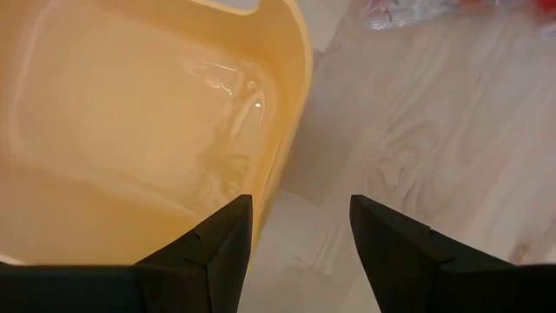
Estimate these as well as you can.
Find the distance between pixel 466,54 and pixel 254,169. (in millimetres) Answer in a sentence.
Taking depth into account, pixel 466,54 and pixel 254,169 are 156 millimetres apart.
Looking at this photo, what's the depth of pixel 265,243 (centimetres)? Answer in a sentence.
The range from the camera to pixel 265,243 is 19.3 centimetres.
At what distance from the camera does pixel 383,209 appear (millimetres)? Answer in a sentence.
Pixel 383,209 has a depth from the camera of 91 millimetres.
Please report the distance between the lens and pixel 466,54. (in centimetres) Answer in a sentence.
Measured from the camera, pixel 466,54 is 18.0 centimetres away.
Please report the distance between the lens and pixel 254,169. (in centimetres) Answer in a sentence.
From the lens, pixel 254,169 is about 18.8 centimetres away.
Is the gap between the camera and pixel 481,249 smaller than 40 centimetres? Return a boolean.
true
